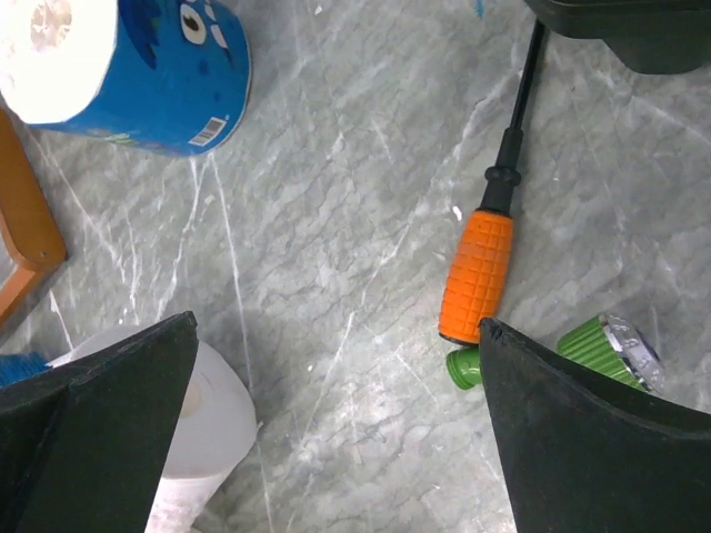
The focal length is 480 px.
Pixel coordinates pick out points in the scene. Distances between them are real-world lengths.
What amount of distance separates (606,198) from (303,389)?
19.9cm

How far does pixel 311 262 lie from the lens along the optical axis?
29.6 cm

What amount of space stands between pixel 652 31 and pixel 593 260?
112 millimetres

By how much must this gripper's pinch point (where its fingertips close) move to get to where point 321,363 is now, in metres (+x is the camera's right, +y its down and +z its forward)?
(-0.014, 0.041, 0.145)

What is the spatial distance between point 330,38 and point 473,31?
0.087 metres

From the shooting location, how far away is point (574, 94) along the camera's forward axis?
8.93 inches

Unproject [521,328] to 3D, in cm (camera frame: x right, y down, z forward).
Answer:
(8.2, 3.1, 23.9)

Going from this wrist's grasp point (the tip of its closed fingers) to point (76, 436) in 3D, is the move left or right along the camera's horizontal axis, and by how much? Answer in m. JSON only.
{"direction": "left", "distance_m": 0.044}

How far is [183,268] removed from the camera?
347 millimetres

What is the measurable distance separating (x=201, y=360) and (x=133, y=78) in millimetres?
169

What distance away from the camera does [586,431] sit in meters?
0.079

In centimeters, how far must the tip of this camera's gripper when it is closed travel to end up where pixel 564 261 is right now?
13.5

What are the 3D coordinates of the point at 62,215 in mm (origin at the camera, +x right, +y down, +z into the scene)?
(-254, -44, 413)

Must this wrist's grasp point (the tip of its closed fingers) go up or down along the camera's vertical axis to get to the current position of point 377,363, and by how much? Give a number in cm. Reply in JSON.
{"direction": "down", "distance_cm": 3.8}

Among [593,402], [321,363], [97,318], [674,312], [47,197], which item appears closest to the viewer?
[593,402]

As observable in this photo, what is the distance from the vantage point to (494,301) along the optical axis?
228 mm

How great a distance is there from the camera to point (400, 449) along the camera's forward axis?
271mm

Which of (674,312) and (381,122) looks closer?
(674,312)

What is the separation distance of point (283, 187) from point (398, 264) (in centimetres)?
9.2

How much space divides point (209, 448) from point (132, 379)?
0.572ft

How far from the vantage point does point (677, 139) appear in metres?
0.209

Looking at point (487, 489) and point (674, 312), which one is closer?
point (674, 312)

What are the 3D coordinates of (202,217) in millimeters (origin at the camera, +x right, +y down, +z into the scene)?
(-107, -35, 337)

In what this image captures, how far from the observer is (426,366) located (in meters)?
0.263

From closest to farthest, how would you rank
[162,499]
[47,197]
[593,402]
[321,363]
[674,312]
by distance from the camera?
[593,402] → [674,312] → [162,499] → [321,363] → [47,197]

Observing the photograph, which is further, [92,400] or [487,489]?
[487,489]

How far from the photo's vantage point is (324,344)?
29.3 cm
